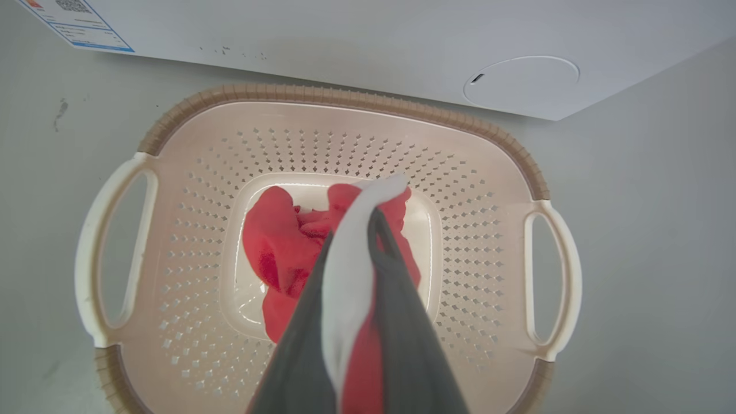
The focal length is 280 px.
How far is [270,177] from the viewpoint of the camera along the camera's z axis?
330 mm

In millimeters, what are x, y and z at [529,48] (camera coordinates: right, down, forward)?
(148, -138, 252)

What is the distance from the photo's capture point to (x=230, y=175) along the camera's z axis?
0.927 ft

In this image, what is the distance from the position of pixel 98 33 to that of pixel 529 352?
1.640ft

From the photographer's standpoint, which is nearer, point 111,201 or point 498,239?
point 111,201

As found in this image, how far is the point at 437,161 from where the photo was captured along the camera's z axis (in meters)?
0.274

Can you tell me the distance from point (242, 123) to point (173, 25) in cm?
13.9

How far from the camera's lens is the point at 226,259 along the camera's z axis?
31.3cm

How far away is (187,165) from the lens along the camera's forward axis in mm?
221

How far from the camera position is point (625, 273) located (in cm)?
39.8

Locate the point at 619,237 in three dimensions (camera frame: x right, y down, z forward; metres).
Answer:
(0.373, 0.055, 0.405)

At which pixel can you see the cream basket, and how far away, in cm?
[345, 98], 21.2 cm

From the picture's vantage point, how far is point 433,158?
272 mm

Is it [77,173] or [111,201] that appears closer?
[111,201]

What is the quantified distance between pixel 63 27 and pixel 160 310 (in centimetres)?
31.2

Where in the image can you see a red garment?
[276,248]

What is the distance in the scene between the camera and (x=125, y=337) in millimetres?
178

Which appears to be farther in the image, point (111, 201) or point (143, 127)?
point (143, 127)

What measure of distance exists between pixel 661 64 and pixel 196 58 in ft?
1.561
